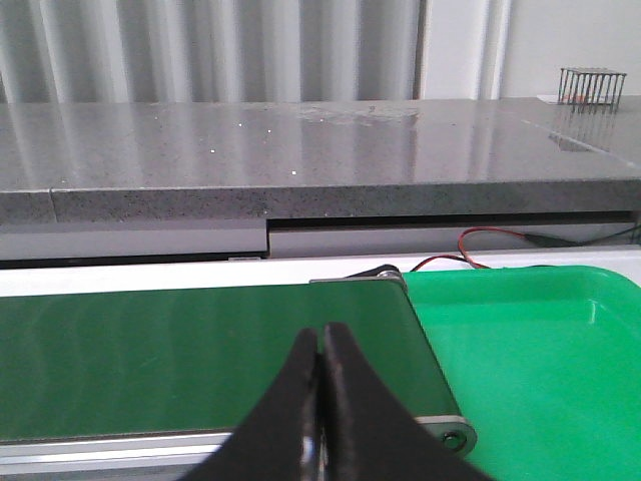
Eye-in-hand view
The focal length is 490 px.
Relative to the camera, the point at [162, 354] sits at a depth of 0.319m.
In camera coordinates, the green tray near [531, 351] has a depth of 0.420m.
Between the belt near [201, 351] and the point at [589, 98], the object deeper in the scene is the point at [589, 98].
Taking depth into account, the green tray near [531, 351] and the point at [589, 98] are 0.766m apart.
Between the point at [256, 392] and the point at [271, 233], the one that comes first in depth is the point at [256, 392].
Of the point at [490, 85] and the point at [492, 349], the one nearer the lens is the point at [492, 349].
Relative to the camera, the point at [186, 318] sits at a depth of 0.356m.
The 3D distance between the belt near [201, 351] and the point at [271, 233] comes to 0.274m.
